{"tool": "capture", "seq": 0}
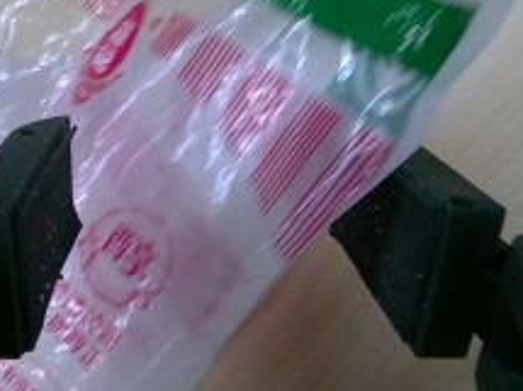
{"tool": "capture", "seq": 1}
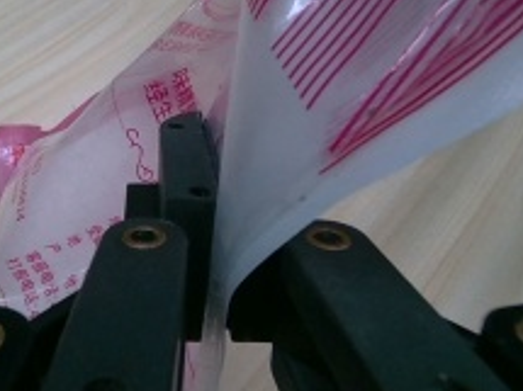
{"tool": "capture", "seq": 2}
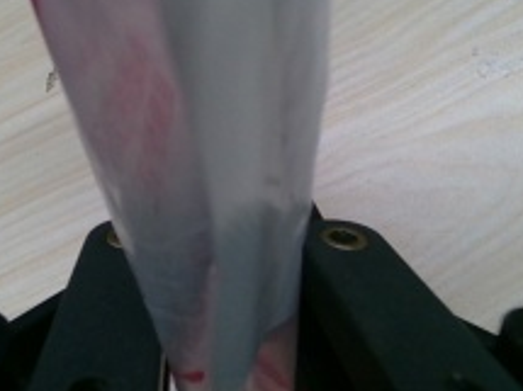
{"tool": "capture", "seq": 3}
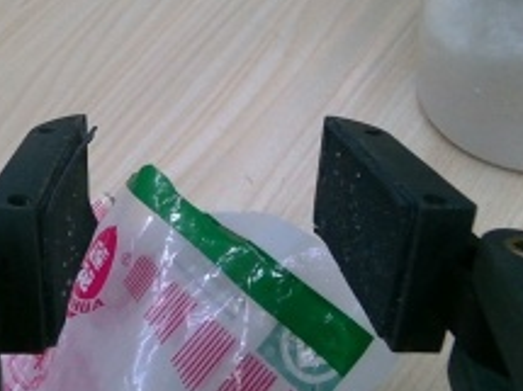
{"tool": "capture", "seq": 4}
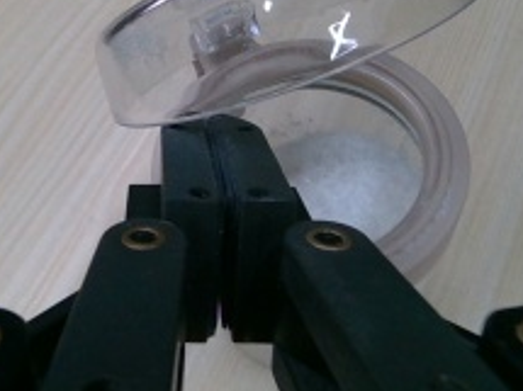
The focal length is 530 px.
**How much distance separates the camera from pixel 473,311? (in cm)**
approximately 21.0 centimetres

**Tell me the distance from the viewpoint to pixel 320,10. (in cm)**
approximately 9.3 centimetres

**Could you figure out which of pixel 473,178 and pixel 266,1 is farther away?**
pixel 473,178

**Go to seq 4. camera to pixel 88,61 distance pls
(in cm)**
approximately 29.3 centimetres

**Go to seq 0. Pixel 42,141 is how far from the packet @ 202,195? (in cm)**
approximately 3.3 centimetres

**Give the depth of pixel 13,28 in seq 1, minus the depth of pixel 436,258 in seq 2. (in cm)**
6.5 centimetres

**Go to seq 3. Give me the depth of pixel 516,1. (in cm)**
approximately 13.0 centimetres

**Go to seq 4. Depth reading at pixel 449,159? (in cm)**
approximately 13.7 centimetres

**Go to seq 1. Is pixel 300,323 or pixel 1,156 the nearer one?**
pixel 300,323

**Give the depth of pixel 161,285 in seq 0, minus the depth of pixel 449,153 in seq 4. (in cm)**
-3.6 centimetres

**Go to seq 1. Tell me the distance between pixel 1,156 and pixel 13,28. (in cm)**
approximately 8.1 centimetres

